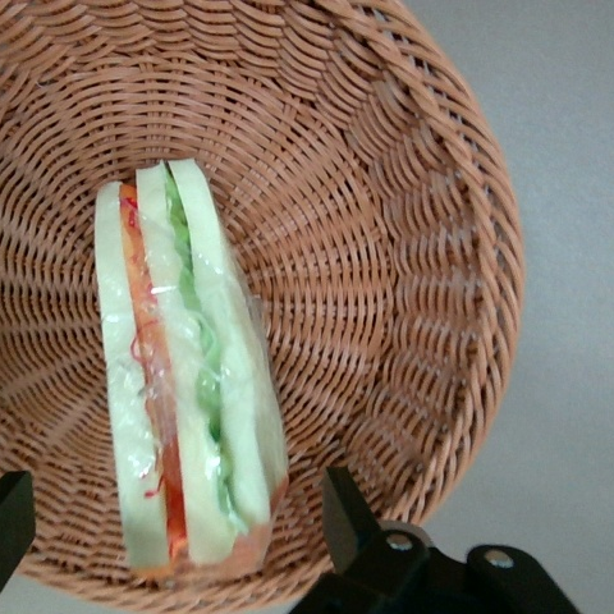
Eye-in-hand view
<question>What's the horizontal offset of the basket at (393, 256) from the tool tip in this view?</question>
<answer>3.2 in right</answer>
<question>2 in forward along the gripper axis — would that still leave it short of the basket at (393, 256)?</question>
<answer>yes</answer>
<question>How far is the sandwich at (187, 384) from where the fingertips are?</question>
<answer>1.3 in</answer>
